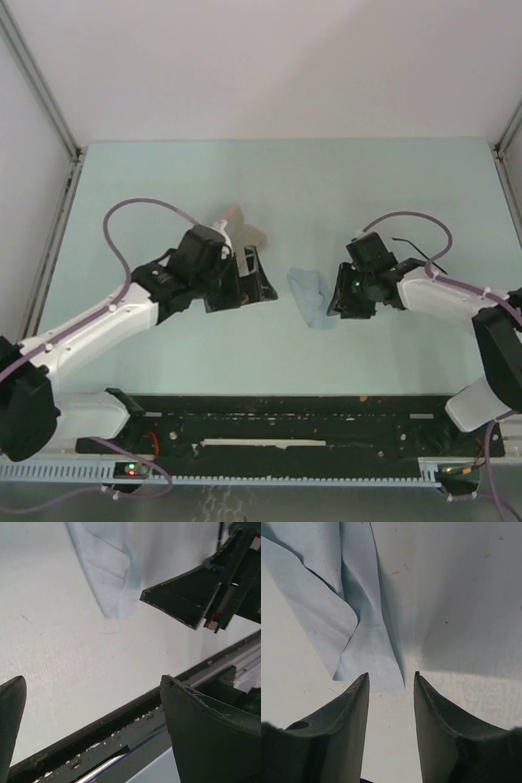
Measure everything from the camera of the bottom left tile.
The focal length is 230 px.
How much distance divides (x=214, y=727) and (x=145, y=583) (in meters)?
0.268

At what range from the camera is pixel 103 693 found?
0.330 m

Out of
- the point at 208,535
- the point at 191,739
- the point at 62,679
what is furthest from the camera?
the point at 208,535

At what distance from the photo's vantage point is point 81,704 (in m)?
0.308

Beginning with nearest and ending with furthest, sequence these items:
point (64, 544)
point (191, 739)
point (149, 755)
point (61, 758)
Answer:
point (191, 739)
point (64, 544)
point (61, 758)
point (149, 755)

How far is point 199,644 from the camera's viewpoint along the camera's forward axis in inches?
18.49

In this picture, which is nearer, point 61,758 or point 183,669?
point 61,758

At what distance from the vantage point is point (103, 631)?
0.979 feet

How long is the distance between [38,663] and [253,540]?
238 mm

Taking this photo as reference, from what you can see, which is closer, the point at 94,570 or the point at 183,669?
the point at 94,570

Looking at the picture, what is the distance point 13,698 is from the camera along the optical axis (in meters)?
0.117

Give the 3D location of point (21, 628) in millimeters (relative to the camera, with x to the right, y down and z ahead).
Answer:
(-111, -25, 224)

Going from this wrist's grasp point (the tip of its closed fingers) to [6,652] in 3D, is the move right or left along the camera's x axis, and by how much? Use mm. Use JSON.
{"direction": "left", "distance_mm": 100}

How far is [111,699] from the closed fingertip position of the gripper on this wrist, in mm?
205

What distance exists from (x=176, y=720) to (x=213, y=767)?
0.124 ft

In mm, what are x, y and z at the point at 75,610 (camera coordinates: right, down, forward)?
(-63, -48, 262)

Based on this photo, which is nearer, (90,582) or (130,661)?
(90,582)

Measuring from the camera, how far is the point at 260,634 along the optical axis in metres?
0.690

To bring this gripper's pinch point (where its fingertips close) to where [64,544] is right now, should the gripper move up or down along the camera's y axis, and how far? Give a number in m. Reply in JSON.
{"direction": "up", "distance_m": 0.129}

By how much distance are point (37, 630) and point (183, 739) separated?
18.5cm

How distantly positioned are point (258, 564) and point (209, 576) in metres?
0.042

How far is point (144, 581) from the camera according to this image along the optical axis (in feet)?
1.063

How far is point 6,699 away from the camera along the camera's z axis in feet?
0.350

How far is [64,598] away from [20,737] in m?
0.169

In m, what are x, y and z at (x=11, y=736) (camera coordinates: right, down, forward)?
(-0.062, 0.044, 0.113)

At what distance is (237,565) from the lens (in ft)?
0.754

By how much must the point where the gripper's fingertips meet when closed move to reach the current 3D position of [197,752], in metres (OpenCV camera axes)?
(0.051, 0.023, -0.046)
